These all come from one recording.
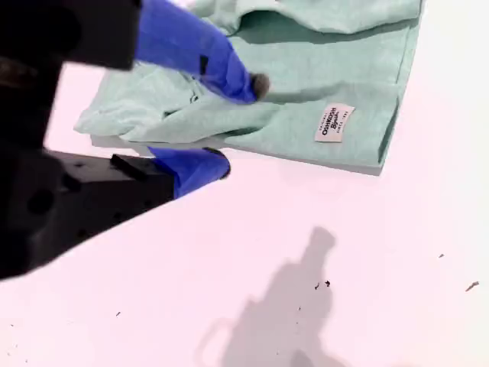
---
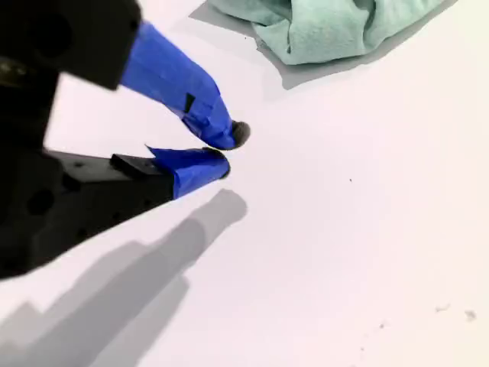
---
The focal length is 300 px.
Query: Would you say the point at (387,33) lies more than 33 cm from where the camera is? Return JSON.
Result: {"estimate": false}
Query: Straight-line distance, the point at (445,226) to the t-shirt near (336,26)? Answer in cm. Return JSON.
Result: {"estimate_cm": 10.0}
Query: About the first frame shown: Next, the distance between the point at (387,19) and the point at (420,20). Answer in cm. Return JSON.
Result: {"estimate_cm": 1.9}
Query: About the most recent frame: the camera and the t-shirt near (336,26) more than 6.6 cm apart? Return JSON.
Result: {"estimate": true}
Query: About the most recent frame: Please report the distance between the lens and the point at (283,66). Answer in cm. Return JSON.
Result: {"estimate_cm": 17.0}
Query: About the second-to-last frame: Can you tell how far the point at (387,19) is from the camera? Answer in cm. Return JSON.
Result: {"estimate_cm": 18.8}
